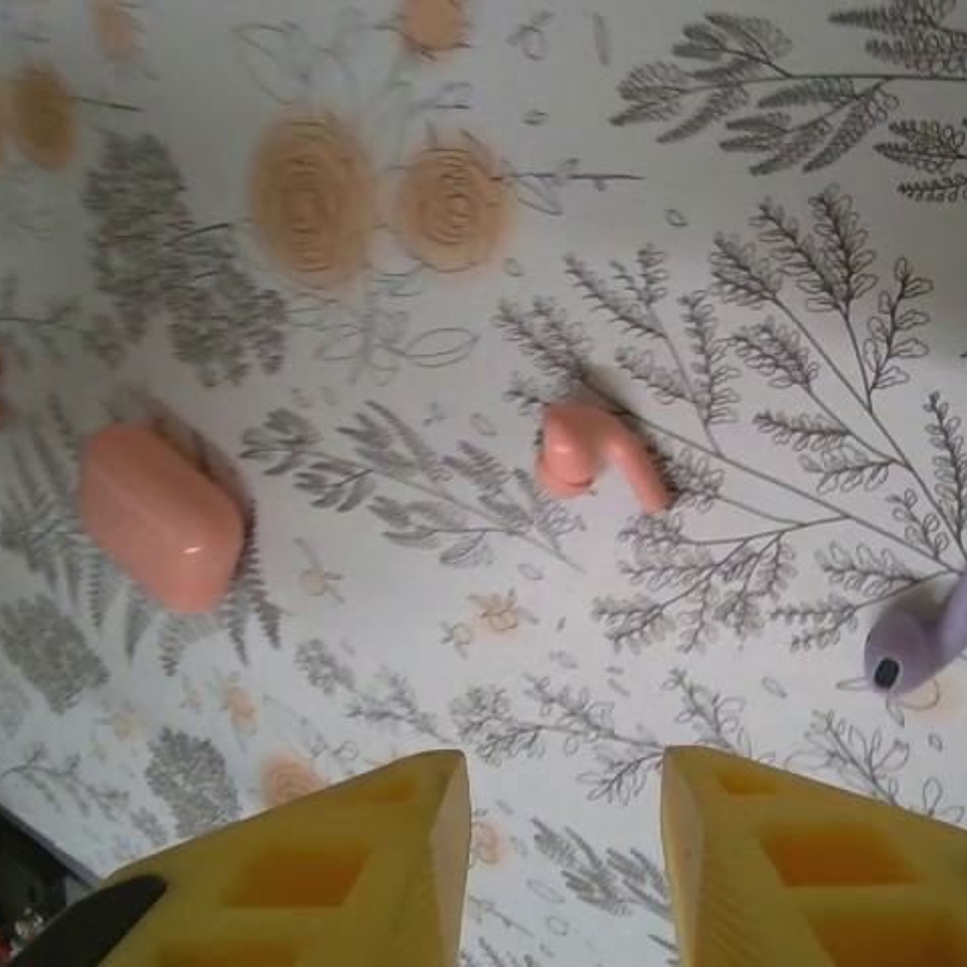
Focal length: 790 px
In a left-right mirrored copy of the photo, which side of the coral earbuds @ (593, 454) is the purple earbud @ (933, 623) on, right or left?
Answer: Left
Which direction, right or left, in the camera's frame, would you tell someone to slide the purple earbud @ (933, 623) so it sits level with the gripper side to side?
Answer: Left
Pushing a blind up over this picture from the bottom, which disappears first: the coral earbuds @ (593, 454) or the purple earbud @ (933, 623)?
Answer: The purple earbud
Someone facing the camera is told to glance toward the shut coral case @ (162, 514). With 12 o'clock straight ahead, should they glance nearer 3 o'clock or 9 o'clock?
Answer: 3 o'clock
